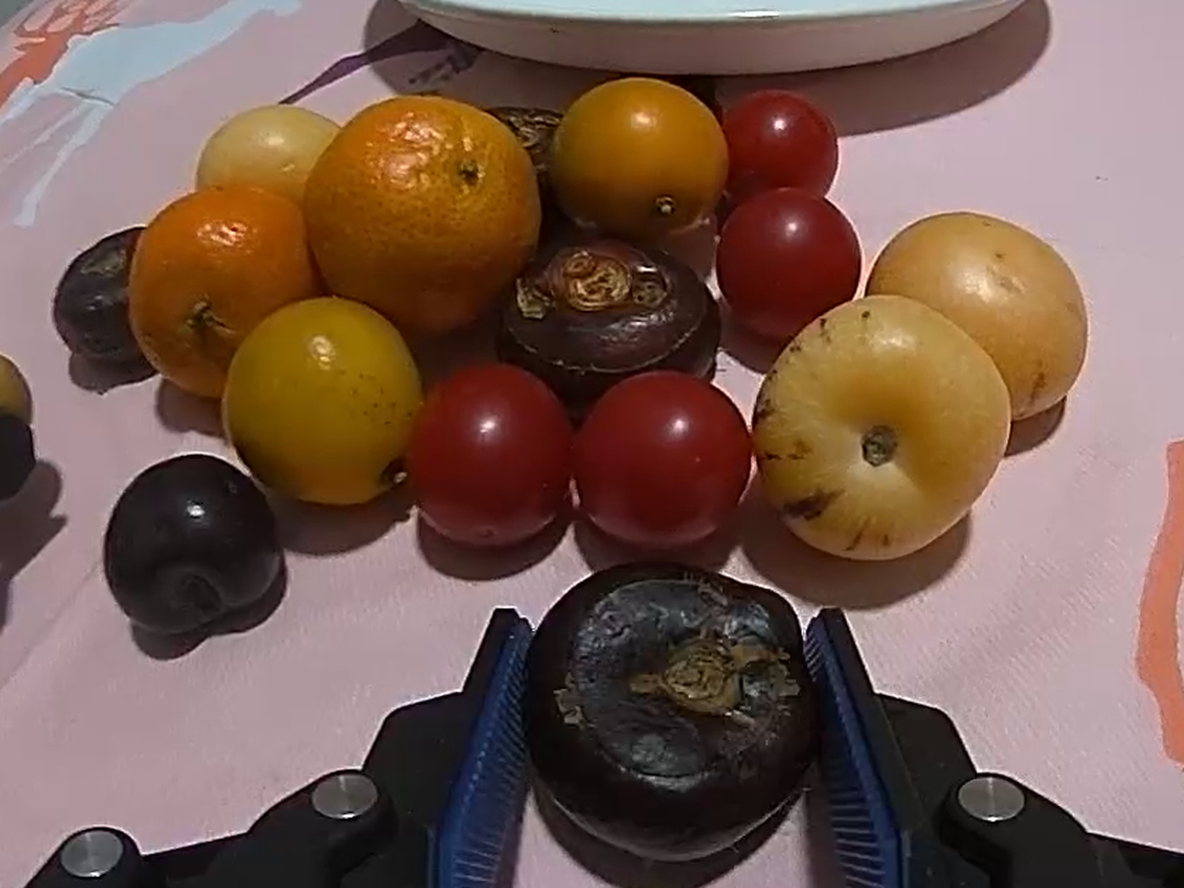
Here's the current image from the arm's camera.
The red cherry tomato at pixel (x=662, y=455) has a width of 3 centimeters.
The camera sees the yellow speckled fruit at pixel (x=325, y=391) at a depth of 13 centimeters.
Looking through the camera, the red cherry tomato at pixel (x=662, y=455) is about 13 centimeters away.
